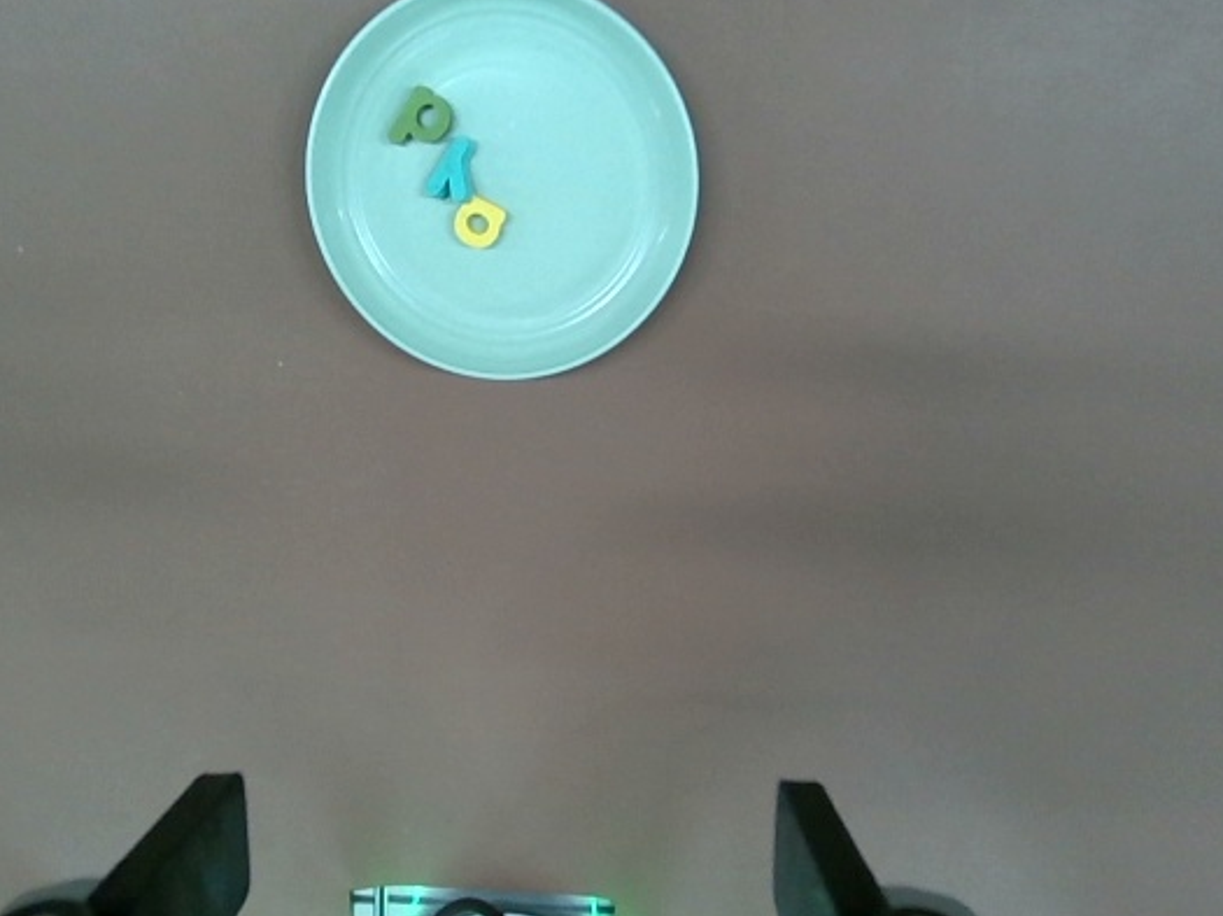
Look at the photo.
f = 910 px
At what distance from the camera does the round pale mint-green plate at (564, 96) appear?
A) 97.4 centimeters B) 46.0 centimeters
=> B
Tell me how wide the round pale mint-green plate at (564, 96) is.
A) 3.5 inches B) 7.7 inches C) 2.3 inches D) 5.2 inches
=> B
